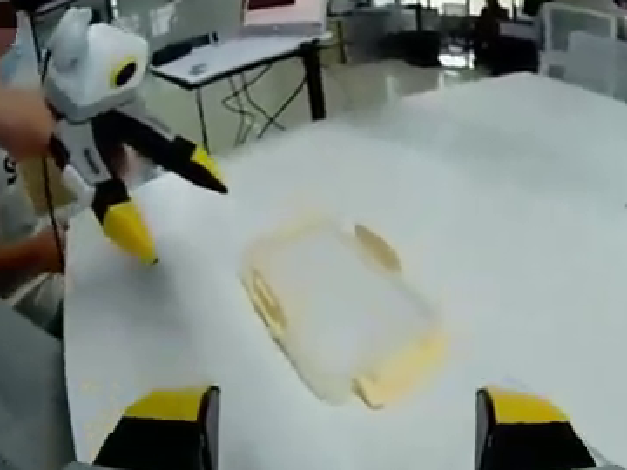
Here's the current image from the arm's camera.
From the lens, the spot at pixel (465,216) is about 13.8 inches away.
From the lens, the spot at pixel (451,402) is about 7.8 inches away.
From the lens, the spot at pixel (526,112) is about 23.6 inches away.
